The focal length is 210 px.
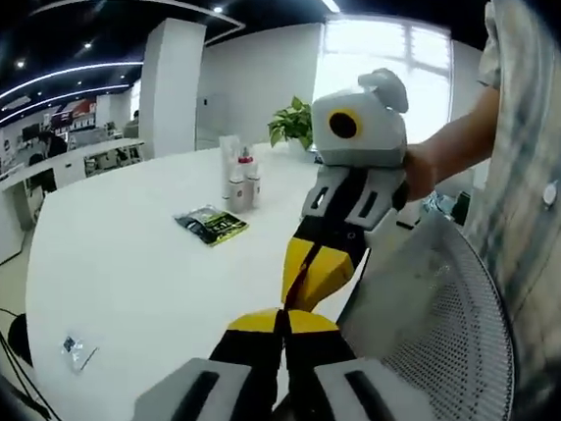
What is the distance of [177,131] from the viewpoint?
2401 mm

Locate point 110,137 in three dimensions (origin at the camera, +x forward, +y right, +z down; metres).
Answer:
(2.816, -3.299, -1.425)

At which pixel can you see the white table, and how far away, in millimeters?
[134, 260], 294 millimeters

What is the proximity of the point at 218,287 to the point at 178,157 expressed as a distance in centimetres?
98.4

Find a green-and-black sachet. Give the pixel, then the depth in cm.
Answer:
[211,223], 44.0 cm

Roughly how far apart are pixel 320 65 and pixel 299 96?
0.518 metres

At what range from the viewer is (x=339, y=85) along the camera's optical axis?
6.867 feet

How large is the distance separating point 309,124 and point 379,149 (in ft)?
3.382

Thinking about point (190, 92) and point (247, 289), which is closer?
point (247, 289)

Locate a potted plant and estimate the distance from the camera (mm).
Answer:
(294, 123), 1084 mm

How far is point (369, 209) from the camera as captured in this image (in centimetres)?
14.4

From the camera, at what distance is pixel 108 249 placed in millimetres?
299

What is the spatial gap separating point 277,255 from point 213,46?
3.993 metres

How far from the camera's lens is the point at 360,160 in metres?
0.164

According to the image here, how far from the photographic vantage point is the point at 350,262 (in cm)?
13.0

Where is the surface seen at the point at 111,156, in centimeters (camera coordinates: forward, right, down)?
(286.3, -321.7, -104.2)

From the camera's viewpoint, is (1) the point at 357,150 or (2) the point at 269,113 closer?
(1) the point at 357,150

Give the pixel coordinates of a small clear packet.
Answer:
(73, 349)

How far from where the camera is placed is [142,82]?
200.3 centimetres

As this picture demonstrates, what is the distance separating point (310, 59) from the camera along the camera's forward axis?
2.125m

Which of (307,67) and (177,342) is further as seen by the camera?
(307,67)
